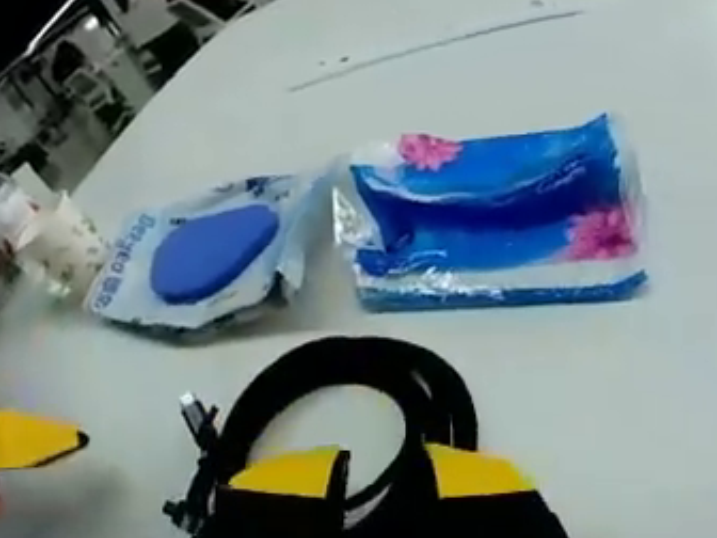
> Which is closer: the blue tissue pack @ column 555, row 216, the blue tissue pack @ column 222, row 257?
blue tissue pack @ column 555, row 216
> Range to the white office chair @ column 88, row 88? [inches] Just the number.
143.5
